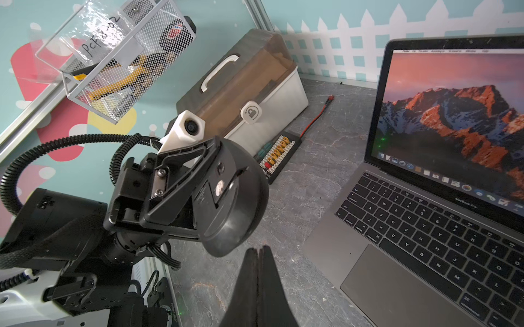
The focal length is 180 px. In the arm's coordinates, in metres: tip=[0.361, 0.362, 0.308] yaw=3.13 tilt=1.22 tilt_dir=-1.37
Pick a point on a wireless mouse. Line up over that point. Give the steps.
Wireless mouse: pixel (235, 209)
Going straight down, the gripper lands at: (351, 305)
Offset right in the picture ≈ -0.007 m
Offset up in the picture ≈ 0.023 m
Picture right, in the arm's axes = (cos(yaw), sin(yaw)) = (cos(3.13), sin(3.13)) = (-1.000, 0.012)
Picture up, in the arm's axes = (-sin(yaw), cos(yaw)) = (-0.012, -1.000)
Move = offset right × picture right + offset up × picture up = -0.007 × (-1.000, 0.012) + 0.023 × (-0.012, -1.000) = (0.007, -0.023) m
Goal = tip + move = (0.361, 0.362) + (0.007, -0.023) = (0.368, 0.339) m
Length of the move = √(0.007² + (-0.023)²) = 0.024 m
Lined up before moving (within 0.02 m)? 0.024 ≥ 0.02, so no
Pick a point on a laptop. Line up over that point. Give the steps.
Laptop: pixel (425, 226)
Going straight down, the gripper lands at: (351, 305)
Offset right in the picture ≈ 0.137 m
Offset up in the picture ≈ 0.088 m
Picture right, in the arm's axes = (cos(yaw), sin(yaw)) = (cos(3.13), sin(3.13)) = (-1.000, 0.012)
Picture up, in the arm's axes = (-sin(yaw), cos(yaw)) = (-0.012, -1.000)
Move = offset right × picture right + offset up × picture up = 0.137 × (-1.000, 0.012) + 0.088 × (-0.012, -1.000) = (-0.138, -0.086) m
Goal = tip + move = (0.361, 0.362) + (-0.138, -0.086) = (0.223, 0.276) m
Length of the move = √((-0.138)² + (-0.086)²) = 0.163 m
Lined up before moving (within 0.02 m)? 0.163 ≥ 0.02, so no
